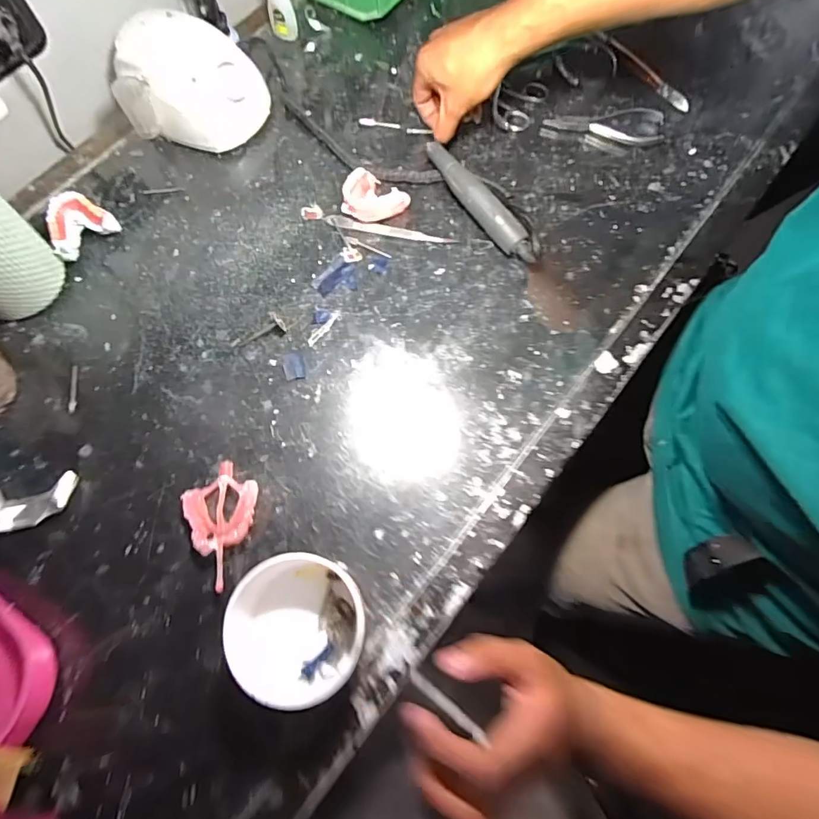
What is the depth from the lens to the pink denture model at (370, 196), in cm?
48.9
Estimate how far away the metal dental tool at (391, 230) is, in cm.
48.6
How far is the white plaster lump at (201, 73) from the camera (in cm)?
51.2
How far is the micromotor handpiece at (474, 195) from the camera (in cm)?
47.8
